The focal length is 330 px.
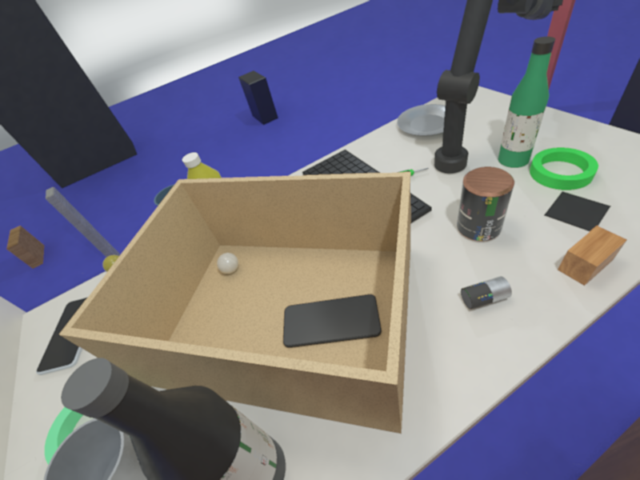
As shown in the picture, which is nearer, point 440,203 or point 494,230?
point 494,230

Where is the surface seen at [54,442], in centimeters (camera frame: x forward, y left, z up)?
(46.3, 37.2, -28.3)

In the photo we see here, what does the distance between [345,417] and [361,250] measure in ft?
0.958

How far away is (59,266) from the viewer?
6.912 feet

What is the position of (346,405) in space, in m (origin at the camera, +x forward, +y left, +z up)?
(0.365, -0.029, -0.182)

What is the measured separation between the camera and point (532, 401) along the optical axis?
1103 millimetres

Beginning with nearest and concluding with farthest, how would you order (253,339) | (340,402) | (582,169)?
(340,402)
(253,339)
(582,169)

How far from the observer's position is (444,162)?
695 mm

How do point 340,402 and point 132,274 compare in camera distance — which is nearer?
point 340,402

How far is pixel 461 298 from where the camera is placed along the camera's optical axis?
0.513m

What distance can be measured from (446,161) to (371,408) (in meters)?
0.527

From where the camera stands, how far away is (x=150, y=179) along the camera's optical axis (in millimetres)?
2622

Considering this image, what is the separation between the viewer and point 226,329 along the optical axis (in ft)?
1.829

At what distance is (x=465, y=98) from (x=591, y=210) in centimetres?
29.3

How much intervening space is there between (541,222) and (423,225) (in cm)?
19.7

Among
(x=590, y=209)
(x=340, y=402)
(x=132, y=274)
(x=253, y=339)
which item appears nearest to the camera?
(x=340, y=402)

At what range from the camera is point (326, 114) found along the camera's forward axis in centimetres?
277.9

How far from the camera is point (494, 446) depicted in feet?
3.416

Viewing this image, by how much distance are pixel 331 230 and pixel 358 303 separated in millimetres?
140

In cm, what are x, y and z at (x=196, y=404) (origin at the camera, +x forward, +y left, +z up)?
(26.4, 9.9, -13.1)

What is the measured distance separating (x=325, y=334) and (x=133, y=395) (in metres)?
0.323

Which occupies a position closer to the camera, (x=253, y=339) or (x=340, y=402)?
(x=340, y=402)

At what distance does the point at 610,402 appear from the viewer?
41.63 inches
